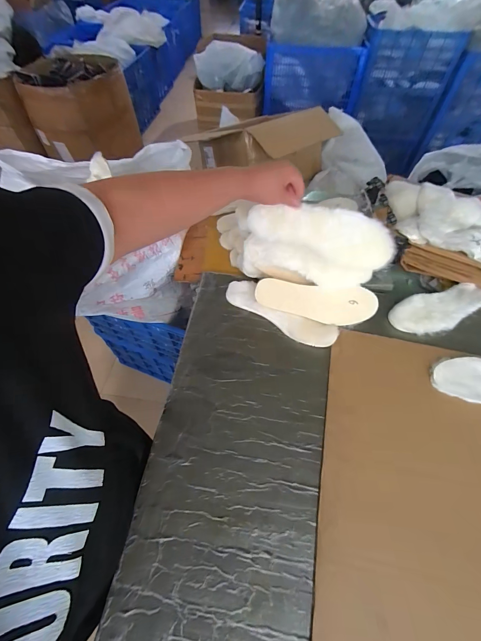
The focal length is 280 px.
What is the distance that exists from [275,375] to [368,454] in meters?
0.219

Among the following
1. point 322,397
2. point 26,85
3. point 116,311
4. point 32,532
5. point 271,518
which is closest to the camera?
point 32,532

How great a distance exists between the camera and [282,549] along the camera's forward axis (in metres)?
0.443

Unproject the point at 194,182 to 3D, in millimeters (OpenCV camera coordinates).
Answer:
(-63, -189, 388)

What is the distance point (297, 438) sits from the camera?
531 millimetres

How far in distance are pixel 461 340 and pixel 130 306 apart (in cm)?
85.1

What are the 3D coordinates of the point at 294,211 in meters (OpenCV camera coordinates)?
(0.098, -0.197, 0.510)

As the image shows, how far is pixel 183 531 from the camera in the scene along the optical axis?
0.450 meters

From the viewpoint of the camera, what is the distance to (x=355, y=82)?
1.891 meters

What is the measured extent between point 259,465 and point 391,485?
0.223 metres

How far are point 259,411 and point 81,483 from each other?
1.165ft

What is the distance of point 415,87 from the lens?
189.9 cm

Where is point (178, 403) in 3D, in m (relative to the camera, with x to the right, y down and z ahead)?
(-0.123, 0.163, 0.559)

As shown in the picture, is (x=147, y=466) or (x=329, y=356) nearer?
(x=147, y=466)

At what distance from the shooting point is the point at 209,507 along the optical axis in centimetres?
46.9

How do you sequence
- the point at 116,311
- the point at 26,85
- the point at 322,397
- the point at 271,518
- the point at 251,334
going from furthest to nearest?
the point at 26,85
the point at 116,311
the point at 251,334
the point at 322,397
the point at 271,518

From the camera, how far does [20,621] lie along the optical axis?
0.205 metres

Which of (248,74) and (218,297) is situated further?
(248,74)

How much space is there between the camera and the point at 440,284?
2.492ft

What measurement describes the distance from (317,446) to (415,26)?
8.054 ft

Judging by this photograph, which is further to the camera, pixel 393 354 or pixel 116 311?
pixel 116 311

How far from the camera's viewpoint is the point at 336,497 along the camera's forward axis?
1.574 feet

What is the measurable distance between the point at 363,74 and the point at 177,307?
6.872 ft
